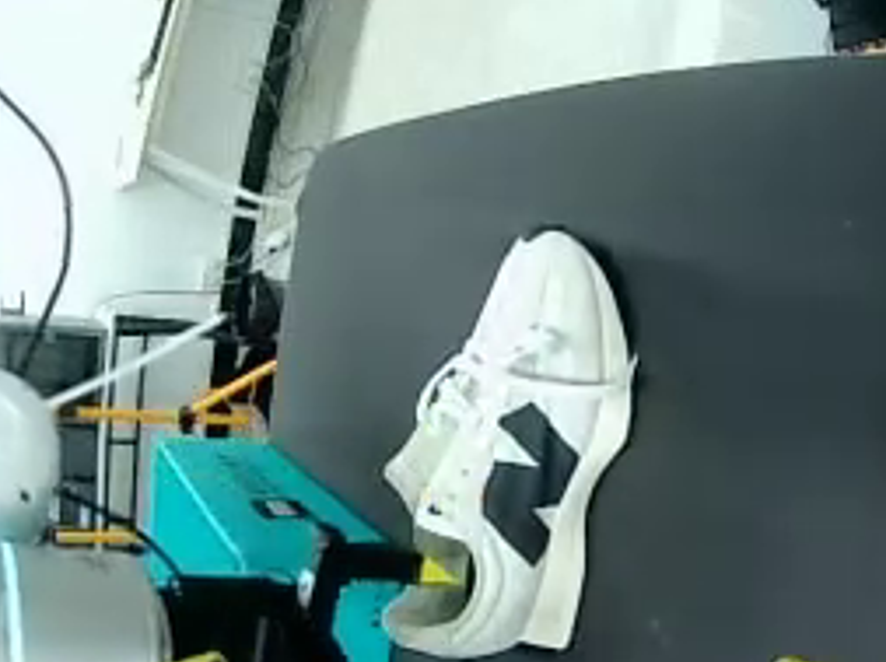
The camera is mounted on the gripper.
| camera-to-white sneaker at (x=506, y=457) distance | 0.456 m |
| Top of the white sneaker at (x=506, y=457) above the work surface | 0.093 m |
